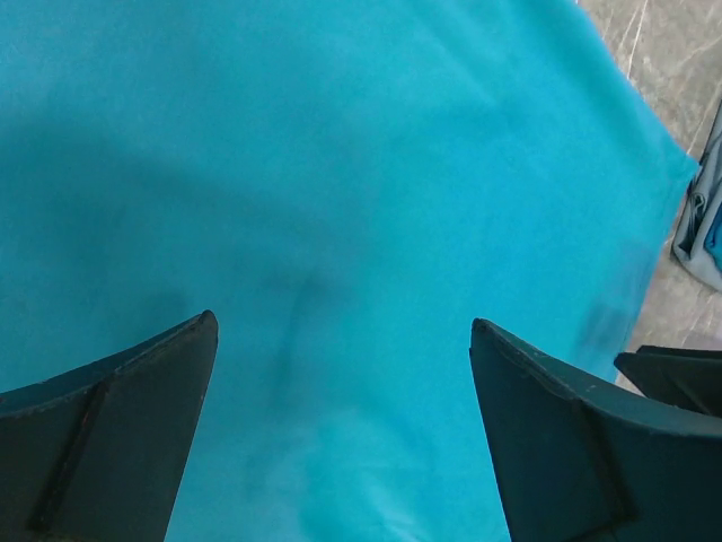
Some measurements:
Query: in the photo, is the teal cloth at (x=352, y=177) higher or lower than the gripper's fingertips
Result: higher
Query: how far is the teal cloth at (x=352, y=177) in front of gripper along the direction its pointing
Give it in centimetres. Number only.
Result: 9.7
